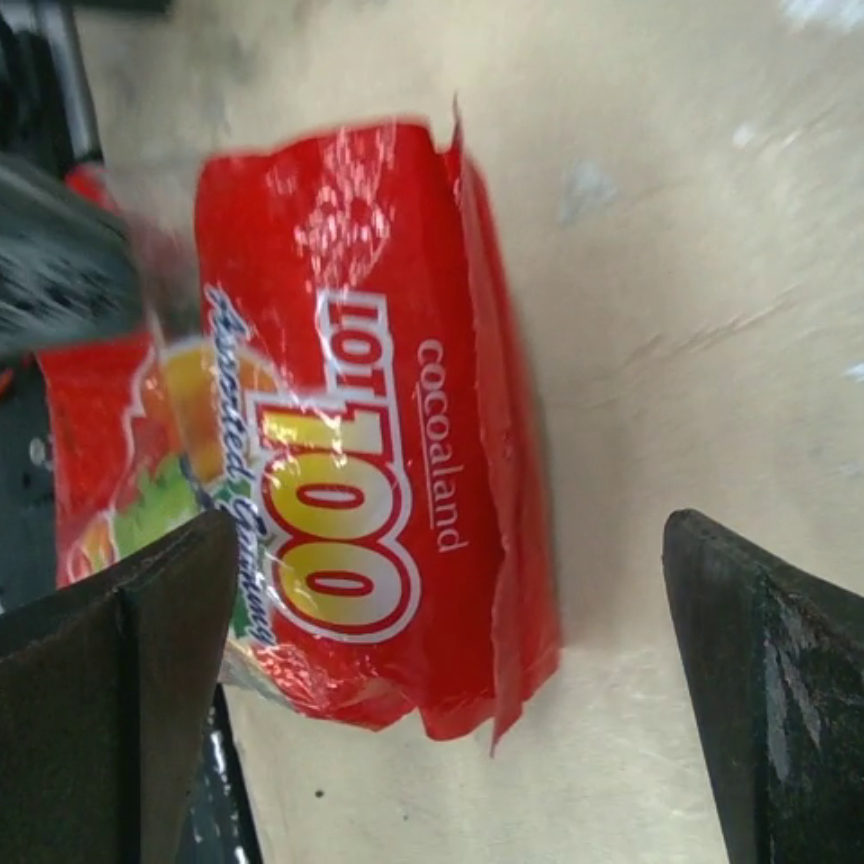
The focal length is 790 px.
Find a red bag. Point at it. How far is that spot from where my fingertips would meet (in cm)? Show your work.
Where the fingertips would meet: pixel (450, 525), depth ~ 15.0 cm
Red bag: pixel (341, 391), depth ~ 15.3 cm
Forward = object depth - fingertip depth = 15.3 - 15.0 = 0.3 cm
Right of the fingertips ~ -2.1 cm
Down from the fingertips ~ -2.6 cm
Total distance = sqrt(forward**2 + right**2 + down**2) = sqrt(0.3**2 + (-2.1)**2 + (-2.6)**2) = 3.4 cm
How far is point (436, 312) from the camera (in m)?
0.15
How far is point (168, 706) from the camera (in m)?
0.11
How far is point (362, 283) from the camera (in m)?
0.15
